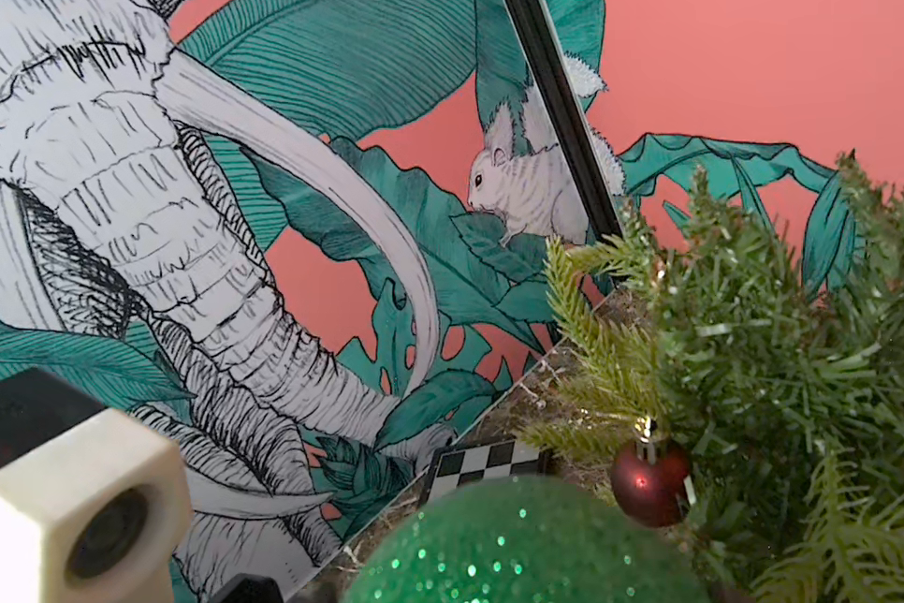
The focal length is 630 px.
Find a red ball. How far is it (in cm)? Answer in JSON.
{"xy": [644, 483], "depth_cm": 19.8}
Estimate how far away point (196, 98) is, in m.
0.601
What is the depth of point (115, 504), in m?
0.120
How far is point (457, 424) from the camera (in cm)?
85.3
